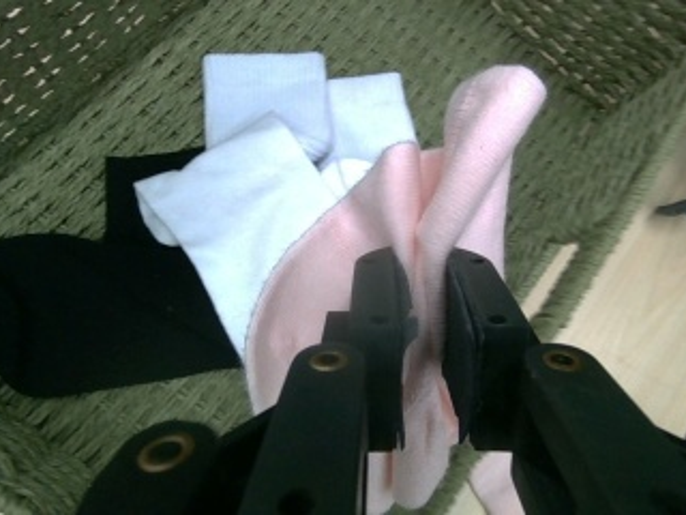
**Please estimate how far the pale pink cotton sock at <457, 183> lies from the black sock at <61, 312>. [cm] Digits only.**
21.1

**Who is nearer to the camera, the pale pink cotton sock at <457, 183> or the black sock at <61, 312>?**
pale pink cotton sock

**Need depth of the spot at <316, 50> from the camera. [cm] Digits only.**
29.4

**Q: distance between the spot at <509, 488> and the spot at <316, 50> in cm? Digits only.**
29.4

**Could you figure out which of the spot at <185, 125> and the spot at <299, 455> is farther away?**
spot at <185, 125>

